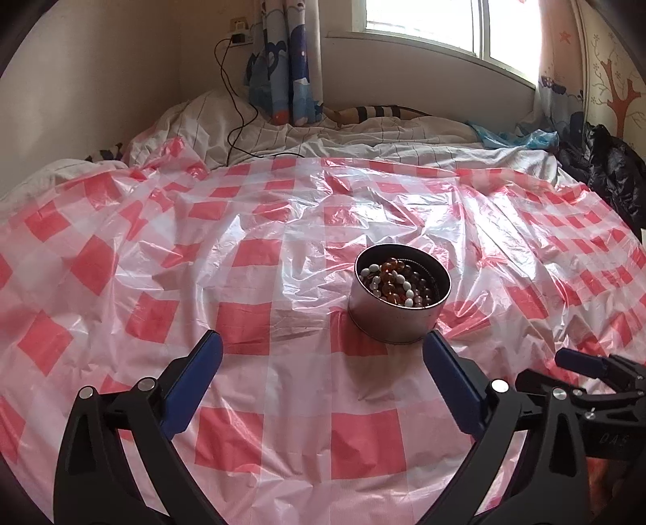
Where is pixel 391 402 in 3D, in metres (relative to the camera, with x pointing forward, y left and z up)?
(0.174, -0.057, -0.114)

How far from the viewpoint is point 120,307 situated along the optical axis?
20.2cm

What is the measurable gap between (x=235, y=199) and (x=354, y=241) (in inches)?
9.61

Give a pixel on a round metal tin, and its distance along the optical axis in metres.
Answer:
(398,318), 0.200 metres

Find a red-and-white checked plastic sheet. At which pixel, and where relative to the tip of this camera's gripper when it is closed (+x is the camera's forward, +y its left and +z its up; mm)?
(282, 404), offset (44, 30, -77)

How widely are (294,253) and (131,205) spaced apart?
24.8 centimetres

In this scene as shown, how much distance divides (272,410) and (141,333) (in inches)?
6.38

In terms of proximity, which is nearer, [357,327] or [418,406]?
[418,406]

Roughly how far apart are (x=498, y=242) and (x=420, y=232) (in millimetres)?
141

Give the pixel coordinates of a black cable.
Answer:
(242, 121)

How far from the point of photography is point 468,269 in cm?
28.7

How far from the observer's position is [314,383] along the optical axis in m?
0.19

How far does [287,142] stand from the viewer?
68.5cm

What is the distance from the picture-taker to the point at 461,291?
0.26m

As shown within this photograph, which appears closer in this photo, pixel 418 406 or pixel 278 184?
pixel 418 406

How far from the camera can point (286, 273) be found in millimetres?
275

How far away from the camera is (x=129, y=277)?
0.744ft

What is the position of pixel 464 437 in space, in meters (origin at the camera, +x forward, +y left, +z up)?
(0.137, -0.115, -0.139)

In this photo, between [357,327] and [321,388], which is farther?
[357,327]

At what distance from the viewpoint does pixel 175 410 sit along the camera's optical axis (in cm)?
6.3

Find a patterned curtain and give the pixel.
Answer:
(282,60)
